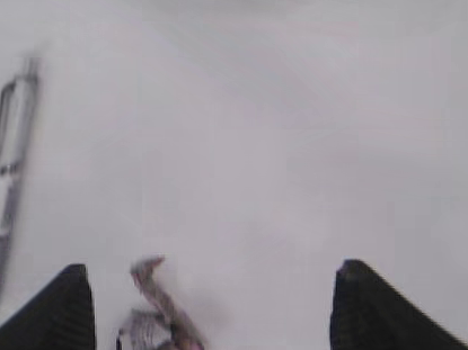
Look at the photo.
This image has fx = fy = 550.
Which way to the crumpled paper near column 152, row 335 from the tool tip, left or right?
left
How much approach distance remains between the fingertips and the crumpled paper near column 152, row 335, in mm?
125
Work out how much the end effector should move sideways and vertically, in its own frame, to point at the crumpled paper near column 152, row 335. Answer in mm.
28 to the left; 128 down
